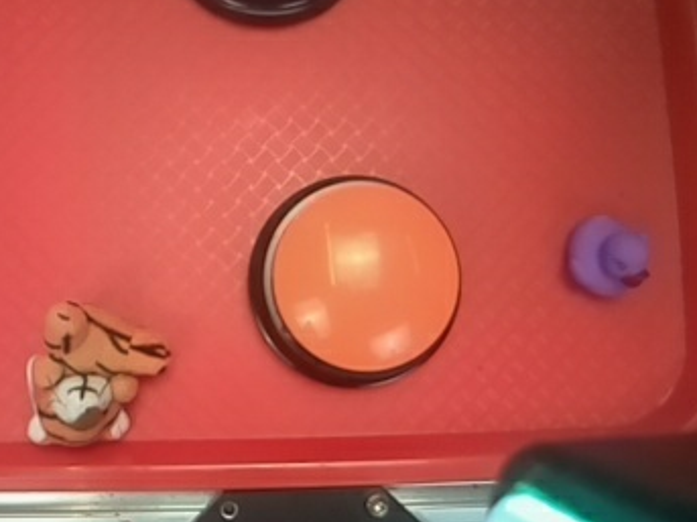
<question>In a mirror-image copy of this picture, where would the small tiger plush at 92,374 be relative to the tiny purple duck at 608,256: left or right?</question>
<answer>Right</answer>
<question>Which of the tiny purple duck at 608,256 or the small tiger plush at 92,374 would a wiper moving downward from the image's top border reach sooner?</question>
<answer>The tiny purple duck</answer>
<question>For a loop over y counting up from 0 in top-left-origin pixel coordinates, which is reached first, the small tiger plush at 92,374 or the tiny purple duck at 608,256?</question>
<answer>The tiny purple duck</answer>
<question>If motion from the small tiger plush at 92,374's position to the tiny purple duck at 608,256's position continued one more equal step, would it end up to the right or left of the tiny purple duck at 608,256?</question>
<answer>Right</answer>
